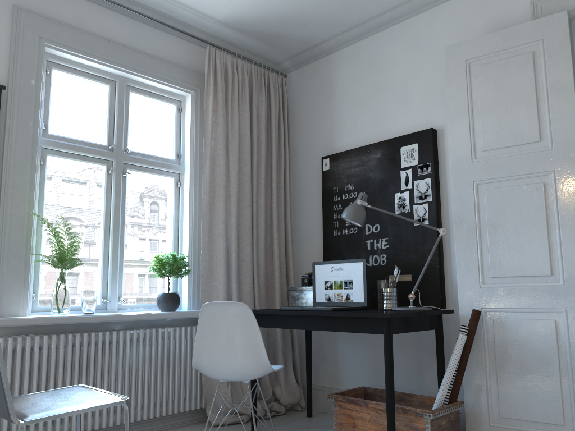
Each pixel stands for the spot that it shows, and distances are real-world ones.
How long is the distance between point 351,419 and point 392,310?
2.17ft

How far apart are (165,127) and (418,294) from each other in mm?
2141

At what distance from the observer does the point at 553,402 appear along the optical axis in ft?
8.21

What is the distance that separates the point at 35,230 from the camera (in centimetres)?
291

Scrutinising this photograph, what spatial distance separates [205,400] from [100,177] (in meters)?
1.62

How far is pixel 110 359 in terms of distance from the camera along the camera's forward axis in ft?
9.69

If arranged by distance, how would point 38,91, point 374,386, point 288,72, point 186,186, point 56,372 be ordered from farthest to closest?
point 288,72 > point 186,186 > point 374,386 > point 38,91 > point 56,372

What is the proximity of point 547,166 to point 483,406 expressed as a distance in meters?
1.33

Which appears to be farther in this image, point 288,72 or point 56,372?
point 288,72

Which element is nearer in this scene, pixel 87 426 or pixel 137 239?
pixel 87 426

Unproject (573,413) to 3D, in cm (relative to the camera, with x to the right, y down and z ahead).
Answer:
(141, 93, 245)

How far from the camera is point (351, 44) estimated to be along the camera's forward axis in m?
3.81

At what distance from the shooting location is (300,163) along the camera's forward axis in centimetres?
410

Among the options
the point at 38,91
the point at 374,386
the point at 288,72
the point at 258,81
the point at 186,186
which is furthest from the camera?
the point at 288,72

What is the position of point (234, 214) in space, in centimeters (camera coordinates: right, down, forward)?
(-37, -7, 351)

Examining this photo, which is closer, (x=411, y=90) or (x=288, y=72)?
(x=411, y=90)

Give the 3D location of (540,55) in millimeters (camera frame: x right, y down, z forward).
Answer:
(1383, -927, 2722)

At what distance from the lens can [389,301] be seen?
301 cm

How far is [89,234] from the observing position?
3.18 meters

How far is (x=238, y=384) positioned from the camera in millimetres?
3417

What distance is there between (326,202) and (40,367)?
217cm

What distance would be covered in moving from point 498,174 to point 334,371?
1809 mm

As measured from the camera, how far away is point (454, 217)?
290 cm
